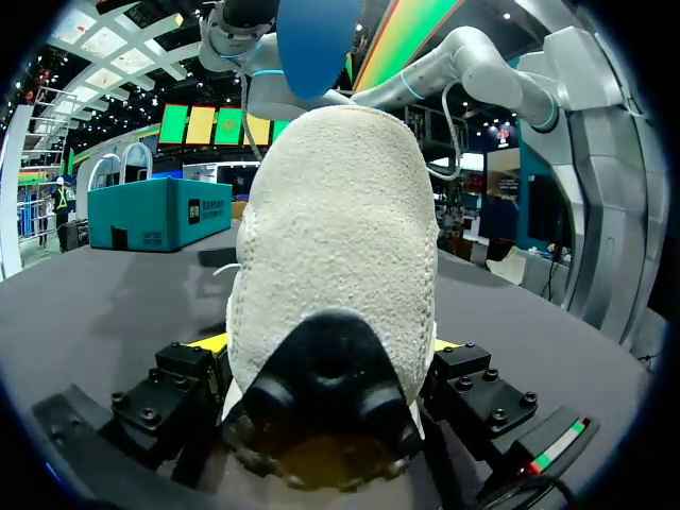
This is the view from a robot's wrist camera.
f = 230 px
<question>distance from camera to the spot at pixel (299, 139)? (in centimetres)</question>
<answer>7.0 cm</answer>
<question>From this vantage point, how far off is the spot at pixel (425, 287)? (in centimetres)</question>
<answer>6.2 cm</answer>
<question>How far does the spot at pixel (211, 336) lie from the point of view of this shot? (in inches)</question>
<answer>5.6 in</answer>
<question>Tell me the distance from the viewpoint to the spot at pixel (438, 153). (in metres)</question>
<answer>2.494 m</answer>
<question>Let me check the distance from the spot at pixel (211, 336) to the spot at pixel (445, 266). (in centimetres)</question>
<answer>39.3 cm</answer>
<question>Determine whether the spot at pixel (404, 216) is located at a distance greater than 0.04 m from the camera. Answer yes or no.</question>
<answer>Yes</answer>
